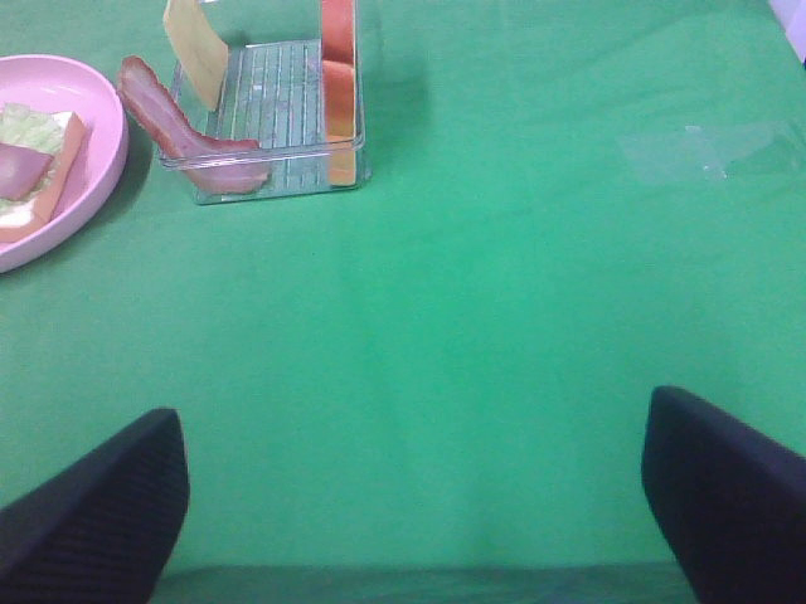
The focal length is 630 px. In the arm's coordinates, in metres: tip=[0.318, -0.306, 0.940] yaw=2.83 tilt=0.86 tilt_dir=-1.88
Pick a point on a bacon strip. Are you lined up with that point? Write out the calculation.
Bacon strip: at (149, 101)
Spot straight below the gripper: (398, 549)
Error right in the picture ≈ -0.152 m
Error up in the picture ≈ 0.253 m
Picture right, in the arm's axes = (cos(yaw), sin(yaw)) = (cos(2.83), sin(2.83)) = (-0.952, 0.307)
Picture up, in the arm's axes = (-sin(yaw), cos(yaw)) = (-0.307, -0.952)
Move = error right × picture right + error up × picture up = -0.152 × (-0.952, 0.307) + 0.253 × (-0.307, -0.952) = (0.067, -0.288) m
New position = tip + move = (0.318, -0.306) + (0.067, -0.288) = (0.385, -0.594) m
Length of the move = √(0.067² + (-0.288)²) = 0.296 m
Lined up (within 0.02 m)? 0.296 ≥ 0.02, so no
